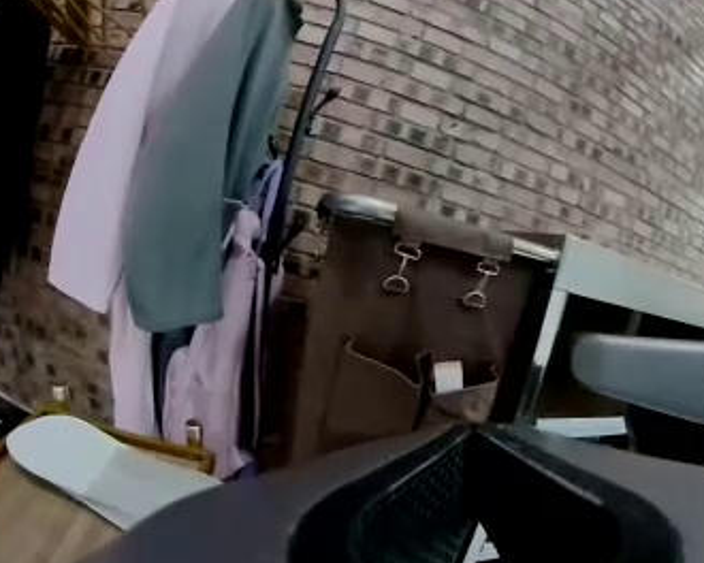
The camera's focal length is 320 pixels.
Pixel (x=538, y=352) to pixel (x=438, y=133), how far? [m] Just the number.
=> 0.691
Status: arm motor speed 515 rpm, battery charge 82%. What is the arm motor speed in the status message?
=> The arm motor speed is 515 rpm.
Pixel (x=176, y=414) and pixel (x=393, y=227): distance? [m] Just the number.
=> 0.529
distance from camera to pixel (x=176, y=414)? [m] Just the number.
=> 0.583
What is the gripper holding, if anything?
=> Nothing that can be seen
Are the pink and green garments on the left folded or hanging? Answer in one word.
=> Hanging
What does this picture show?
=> A tilted view of a room with a brick wall, pink and green garments by a dark stand, and a brown fabric holder with pockets and metal clips, with dark gripper parts in the foreground.
What's the 3D distance the brown bag at (x=421, y=340) to pixel (x=372, y=342)? [m] Just the number.
=> 0.065
